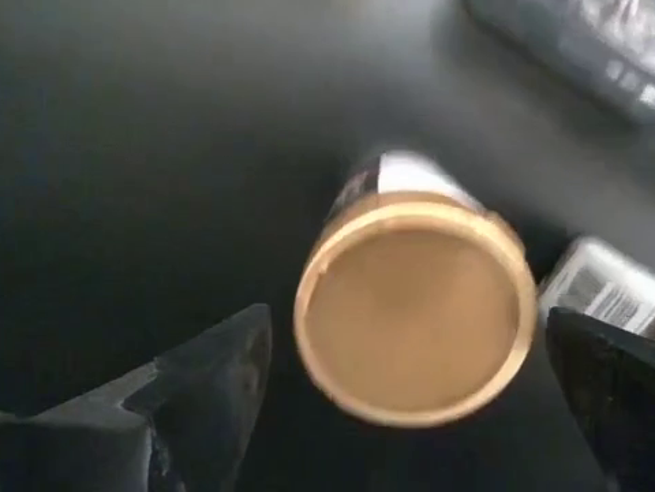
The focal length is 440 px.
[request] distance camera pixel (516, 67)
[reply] 18.5 cm
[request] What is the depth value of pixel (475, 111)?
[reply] 19.2 cm
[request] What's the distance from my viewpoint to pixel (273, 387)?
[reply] 25.0 cm
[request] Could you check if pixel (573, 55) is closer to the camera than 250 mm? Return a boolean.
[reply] true
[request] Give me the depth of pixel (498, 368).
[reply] 11.0 cm
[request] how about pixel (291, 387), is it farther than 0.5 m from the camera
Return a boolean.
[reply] false
